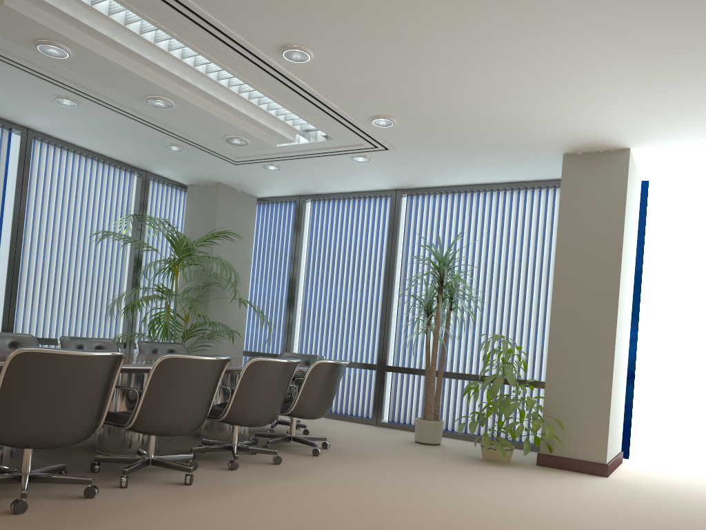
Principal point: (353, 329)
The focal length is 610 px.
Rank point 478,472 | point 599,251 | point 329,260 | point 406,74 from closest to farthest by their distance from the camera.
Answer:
point 406,74 → point 478,472 → point 599,251 → point 329,260

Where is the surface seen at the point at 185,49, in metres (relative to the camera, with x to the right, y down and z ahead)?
(-1.27, -2.12, 4.59)

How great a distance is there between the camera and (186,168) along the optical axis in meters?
7.66

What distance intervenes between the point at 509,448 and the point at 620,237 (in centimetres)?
220

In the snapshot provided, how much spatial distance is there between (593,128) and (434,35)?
6.70 feet

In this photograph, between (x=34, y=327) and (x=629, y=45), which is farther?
(x=34, y=327)

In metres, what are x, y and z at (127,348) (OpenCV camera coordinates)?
(-2.93, 0.24, 7.88)

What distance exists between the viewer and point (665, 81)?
4.28 meters

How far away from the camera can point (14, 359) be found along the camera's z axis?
302cm

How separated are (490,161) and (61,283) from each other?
5108 millimetres

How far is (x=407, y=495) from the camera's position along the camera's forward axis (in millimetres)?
4221

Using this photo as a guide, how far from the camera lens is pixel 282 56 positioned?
436 centimetres

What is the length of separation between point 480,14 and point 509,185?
3.58 m

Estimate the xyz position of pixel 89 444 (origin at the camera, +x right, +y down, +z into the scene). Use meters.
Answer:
(-2.18, 0.95, 5.04)

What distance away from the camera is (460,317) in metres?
7.36

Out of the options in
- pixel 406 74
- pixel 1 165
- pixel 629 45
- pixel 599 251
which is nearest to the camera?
pixel 629 45

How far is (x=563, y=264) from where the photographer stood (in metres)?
5.88

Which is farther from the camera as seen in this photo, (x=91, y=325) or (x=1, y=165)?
(x=91, y=325)

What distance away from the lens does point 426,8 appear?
11.9 ft

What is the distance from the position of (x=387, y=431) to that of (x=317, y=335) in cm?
185

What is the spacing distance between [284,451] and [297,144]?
10.3 ft

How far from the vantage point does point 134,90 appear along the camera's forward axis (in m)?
4.81

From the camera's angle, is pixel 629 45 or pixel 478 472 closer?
pixel 629 45
